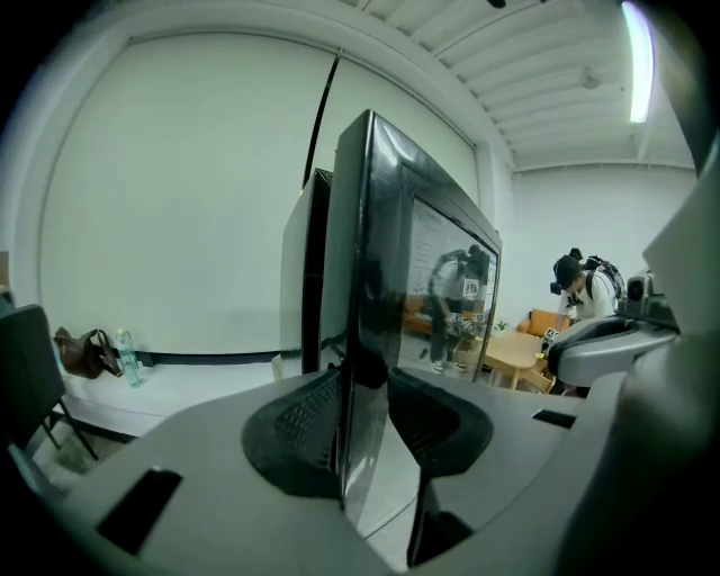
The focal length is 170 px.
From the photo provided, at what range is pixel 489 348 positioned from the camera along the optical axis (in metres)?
1.135

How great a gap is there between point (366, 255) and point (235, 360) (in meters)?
0.960

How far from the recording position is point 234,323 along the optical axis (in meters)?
0.667

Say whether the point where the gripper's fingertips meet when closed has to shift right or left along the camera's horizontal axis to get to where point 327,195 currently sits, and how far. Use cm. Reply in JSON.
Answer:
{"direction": "left", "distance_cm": 3.8}

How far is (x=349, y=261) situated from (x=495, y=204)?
2.185 metres

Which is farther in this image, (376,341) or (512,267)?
(512,267)

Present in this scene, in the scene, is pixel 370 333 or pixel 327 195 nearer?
pixel 370 333

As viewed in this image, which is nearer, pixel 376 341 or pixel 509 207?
pixel 376 341

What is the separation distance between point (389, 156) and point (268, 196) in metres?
0.812

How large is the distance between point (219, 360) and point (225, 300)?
0.324 metres

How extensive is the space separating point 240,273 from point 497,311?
7.858ft

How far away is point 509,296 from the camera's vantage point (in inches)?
72.65

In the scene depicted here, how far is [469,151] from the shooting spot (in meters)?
1.472

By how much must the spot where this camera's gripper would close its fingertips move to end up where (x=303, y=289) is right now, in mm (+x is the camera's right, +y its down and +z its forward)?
(-59, -51, 35)

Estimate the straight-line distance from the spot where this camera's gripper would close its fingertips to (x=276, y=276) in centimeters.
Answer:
76.0

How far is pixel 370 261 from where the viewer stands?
93 mm

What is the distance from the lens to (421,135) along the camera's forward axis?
3.587 ft

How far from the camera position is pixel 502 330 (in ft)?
4.211

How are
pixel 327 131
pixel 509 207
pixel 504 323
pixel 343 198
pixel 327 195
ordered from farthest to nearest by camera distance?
pixel 509 207
pixel 504 323
pixel 327 131
pixel 327 195
pixel 343 198

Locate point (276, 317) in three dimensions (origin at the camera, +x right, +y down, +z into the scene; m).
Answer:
(-0.413, 0.148, 0.764)

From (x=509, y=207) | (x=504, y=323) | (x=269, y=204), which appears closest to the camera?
(x=269, y=204)

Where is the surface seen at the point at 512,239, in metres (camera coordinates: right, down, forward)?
(2.040, -0.654, 1.806)

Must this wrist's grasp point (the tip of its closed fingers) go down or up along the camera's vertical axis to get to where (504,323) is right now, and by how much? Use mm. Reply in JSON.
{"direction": "down", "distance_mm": 285}

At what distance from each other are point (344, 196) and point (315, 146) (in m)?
0.997

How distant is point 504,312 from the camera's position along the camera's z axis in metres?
1.802

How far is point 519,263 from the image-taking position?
79.04 inches

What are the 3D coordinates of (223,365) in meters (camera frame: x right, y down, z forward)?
(-0.702, 0.396, 0.678)
